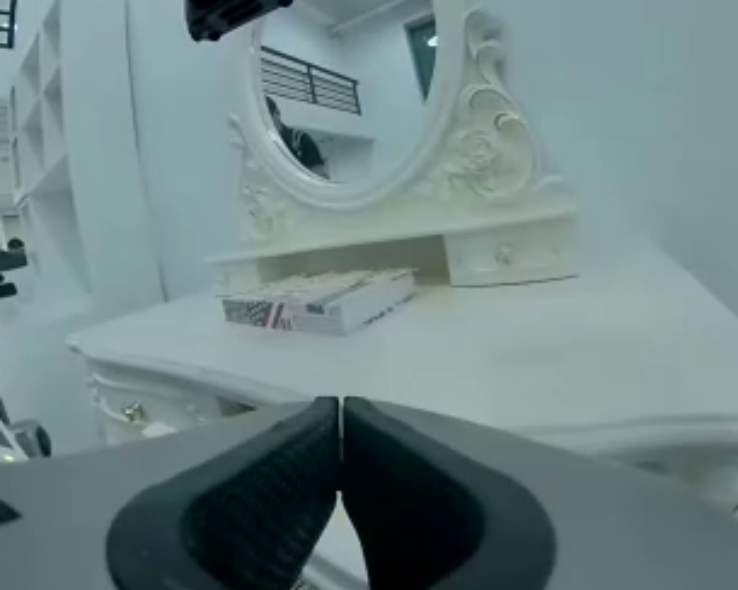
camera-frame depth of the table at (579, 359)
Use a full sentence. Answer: The distance between the lens and the table at (579, 359) is 0.25 m.
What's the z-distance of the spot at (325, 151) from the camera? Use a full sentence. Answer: The distance from the camera to the spot at (325, 151) comes out to 0.71 m.
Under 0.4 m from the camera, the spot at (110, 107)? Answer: no
